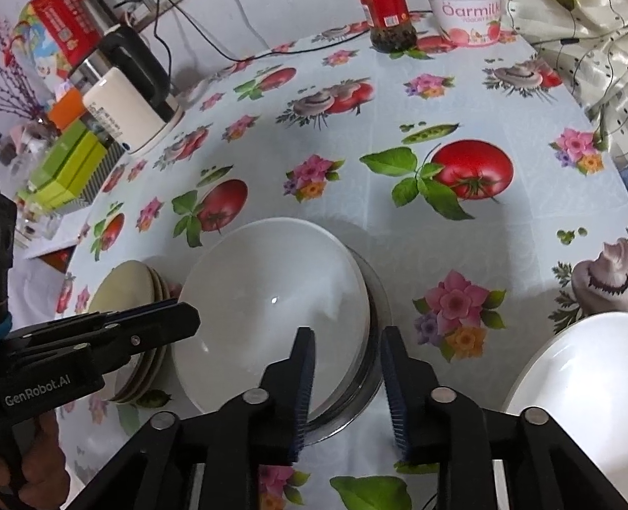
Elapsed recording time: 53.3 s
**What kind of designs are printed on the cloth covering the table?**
Vegetables, flowers and leaves

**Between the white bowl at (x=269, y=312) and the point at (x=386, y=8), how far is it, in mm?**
377 mm

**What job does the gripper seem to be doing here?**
It seems to be picking up or stacking dishes on the table.

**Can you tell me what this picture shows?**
Black gripper jaws reach over a table with a patterned cloth, holding white bowls, a stack of small dishes, a kettle and a few containers.

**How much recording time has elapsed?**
53.3 seconds

